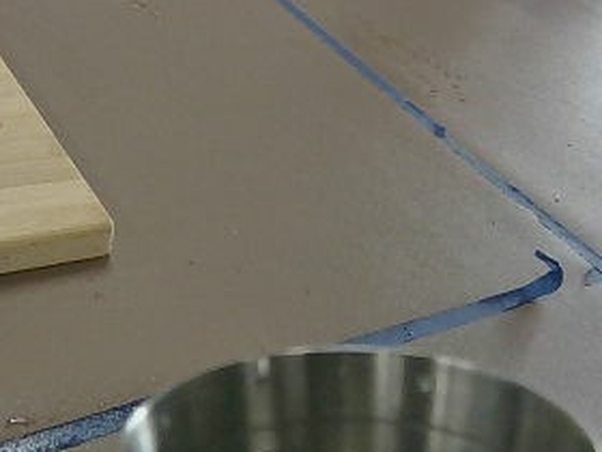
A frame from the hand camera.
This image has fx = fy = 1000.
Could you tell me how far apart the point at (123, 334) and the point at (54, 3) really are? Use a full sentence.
From the point at (123, 334) to the point at (54, 3) it is 299 mm.
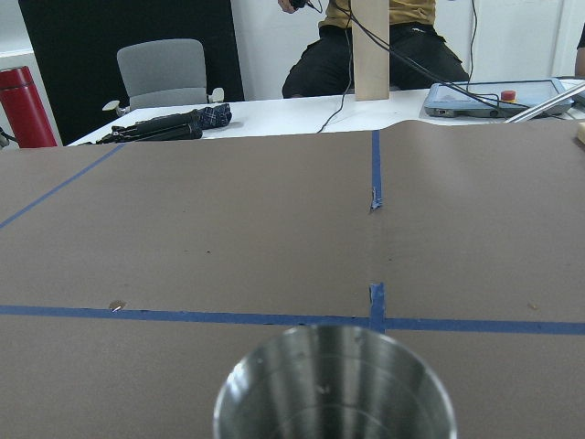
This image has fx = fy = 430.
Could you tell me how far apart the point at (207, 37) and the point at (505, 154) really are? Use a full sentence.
From the point at (207, 37) to the point at (505, 154) it is 2040 mm.
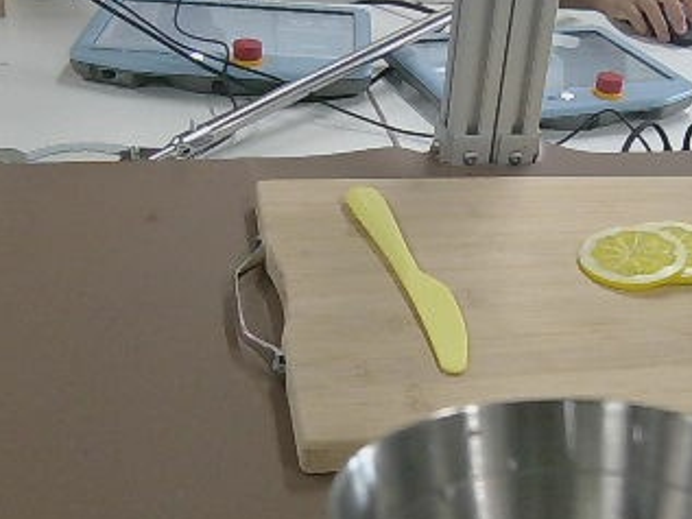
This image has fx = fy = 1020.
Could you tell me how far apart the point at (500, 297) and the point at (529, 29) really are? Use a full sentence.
From the point at (500, 297) to the point at (529, 29) it is 206 mm.
